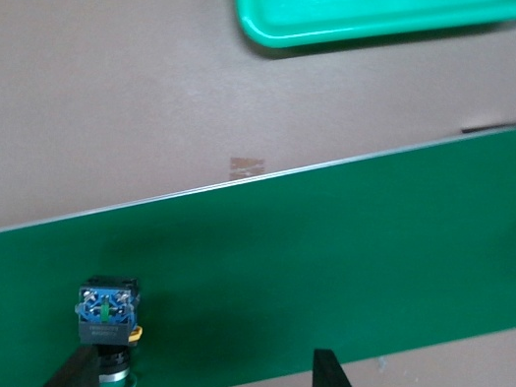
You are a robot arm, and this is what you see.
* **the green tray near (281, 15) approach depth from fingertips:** 16.5 centimetres
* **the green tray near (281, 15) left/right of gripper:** Right
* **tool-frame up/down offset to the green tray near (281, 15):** Up: 20.8 centimetres
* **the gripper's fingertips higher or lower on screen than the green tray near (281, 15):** Lower
